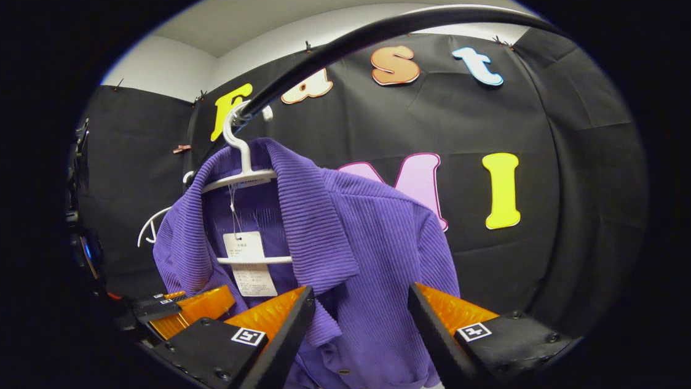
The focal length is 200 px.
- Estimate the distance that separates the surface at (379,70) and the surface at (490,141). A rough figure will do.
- 518 millimetres
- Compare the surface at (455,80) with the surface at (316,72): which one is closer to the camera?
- the surface at (316,72)
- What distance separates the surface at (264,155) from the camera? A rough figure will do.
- 185 millimetres
